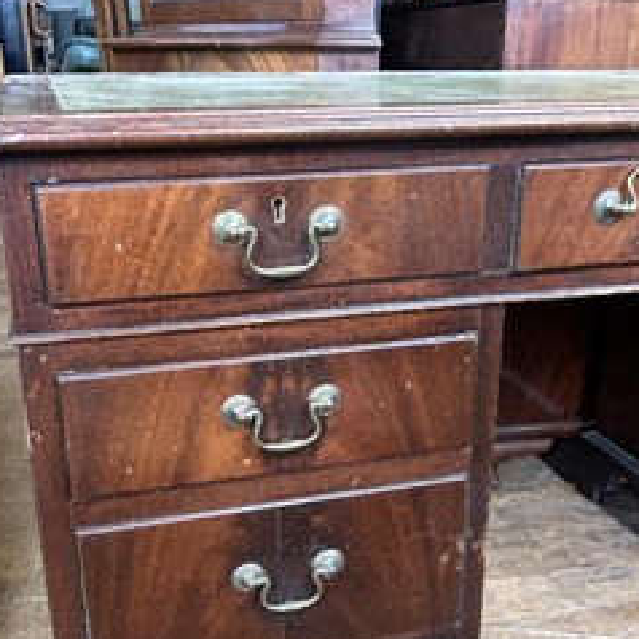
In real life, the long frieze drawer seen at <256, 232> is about 0.334 m long.
